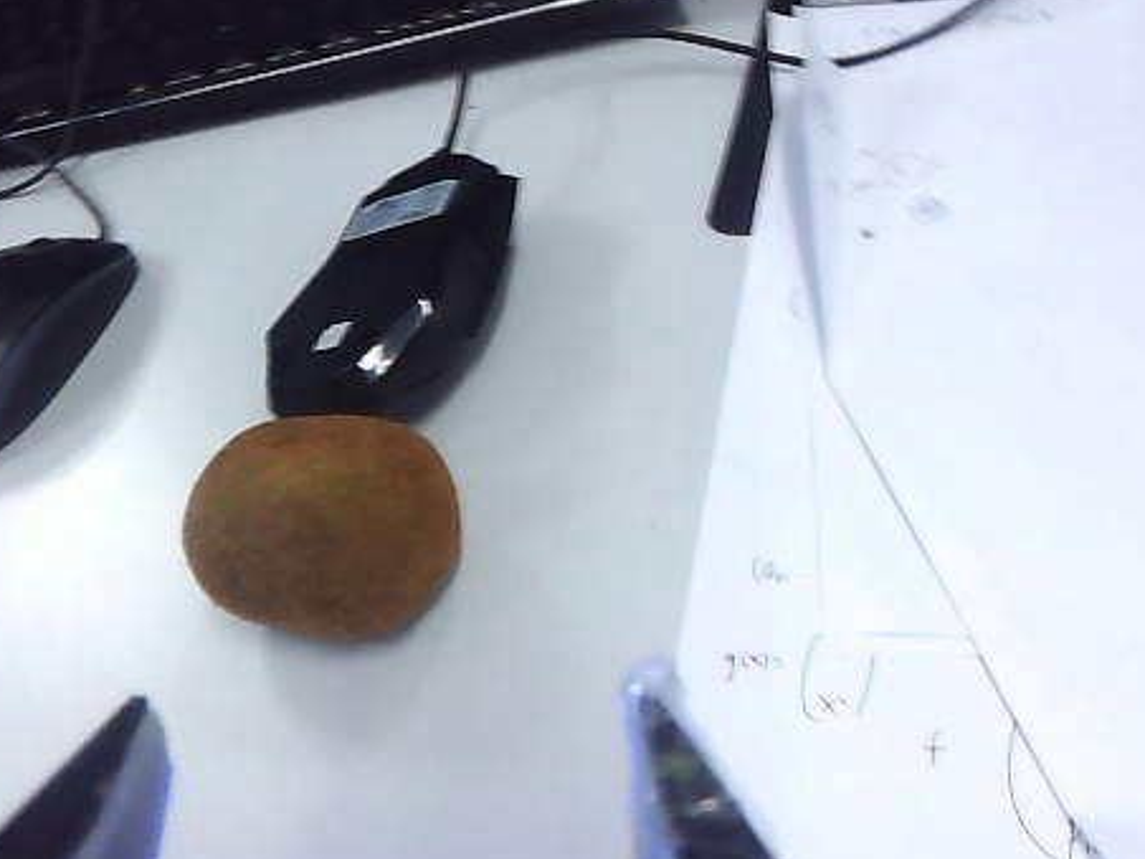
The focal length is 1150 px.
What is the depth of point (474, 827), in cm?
26.6
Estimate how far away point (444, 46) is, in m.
0.505
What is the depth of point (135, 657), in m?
0.319
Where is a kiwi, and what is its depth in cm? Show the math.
Location: (322, 520)
Endpoints: (183, 528), (459, 528)
Apparent size = 459 − 183 = 276 px
Physical size ≈ 7.1 cm
Distance = focal length × physical size ÷ apparent size = 1150 × 7.1 ÷ 276 = 29.6 cm
